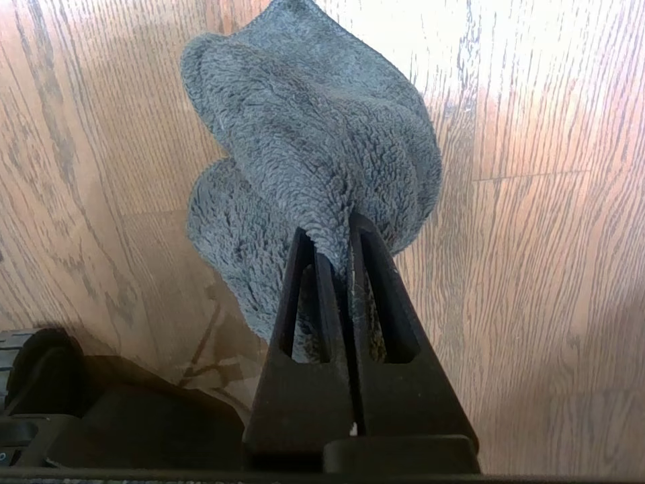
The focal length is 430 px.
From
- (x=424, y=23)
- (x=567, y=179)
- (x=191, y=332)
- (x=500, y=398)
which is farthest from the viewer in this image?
(x=500, y=398)

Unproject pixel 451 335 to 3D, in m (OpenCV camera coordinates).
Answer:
(0.161, 0.116, 0.553)

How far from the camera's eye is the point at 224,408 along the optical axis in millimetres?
550

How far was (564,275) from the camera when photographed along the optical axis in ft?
1.72

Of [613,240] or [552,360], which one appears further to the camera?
[552,360]

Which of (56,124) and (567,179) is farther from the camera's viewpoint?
(567,179)

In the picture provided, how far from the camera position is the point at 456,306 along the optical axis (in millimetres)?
535

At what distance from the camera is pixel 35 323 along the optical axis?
51.5 cm

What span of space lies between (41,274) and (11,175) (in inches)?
4.64

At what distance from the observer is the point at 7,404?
0.41m

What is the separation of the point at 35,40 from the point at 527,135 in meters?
0.49

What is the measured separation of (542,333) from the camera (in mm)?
557

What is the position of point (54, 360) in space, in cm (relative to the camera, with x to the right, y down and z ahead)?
(-30.6, 13.5, 48.0)

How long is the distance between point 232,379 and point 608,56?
1.791ft

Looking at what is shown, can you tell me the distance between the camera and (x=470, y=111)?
44.3 centimetres

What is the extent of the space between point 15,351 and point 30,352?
18 mm

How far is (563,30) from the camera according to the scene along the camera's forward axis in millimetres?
417

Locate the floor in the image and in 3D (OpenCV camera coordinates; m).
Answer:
[574, 202], at (0.274, -0.043, 0.486)

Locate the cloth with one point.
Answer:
(312, 142)
